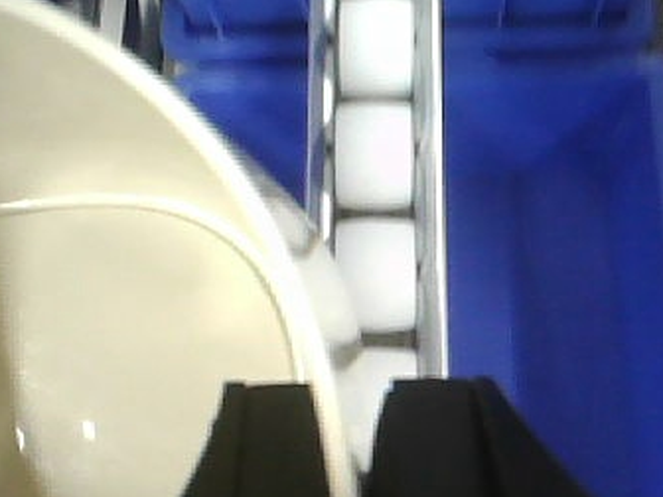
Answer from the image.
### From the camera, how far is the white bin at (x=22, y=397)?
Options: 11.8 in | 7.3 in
7.3 in

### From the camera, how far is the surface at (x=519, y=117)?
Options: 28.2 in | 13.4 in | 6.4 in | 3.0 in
28.2 in

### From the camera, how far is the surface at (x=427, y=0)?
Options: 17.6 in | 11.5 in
11.5 in

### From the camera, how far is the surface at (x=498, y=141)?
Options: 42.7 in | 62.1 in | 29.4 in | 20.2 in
29.4 in

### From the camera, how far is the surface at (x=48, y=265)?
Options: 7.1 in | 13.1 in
7.1 in

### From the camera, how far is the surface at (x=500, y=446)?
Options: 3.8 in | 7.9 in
3.8 in

